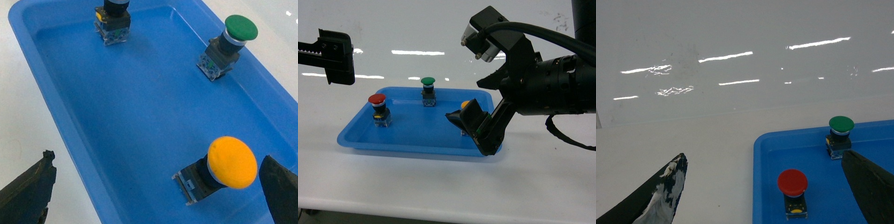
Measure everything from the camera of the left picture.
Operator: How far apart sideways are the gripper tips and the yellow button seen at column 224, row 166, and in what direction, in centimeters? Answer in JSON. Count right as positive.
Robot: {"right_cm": 5}
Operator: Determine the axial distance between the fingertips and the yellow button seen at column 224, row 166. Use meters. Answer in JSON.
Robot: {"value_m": 0.05}
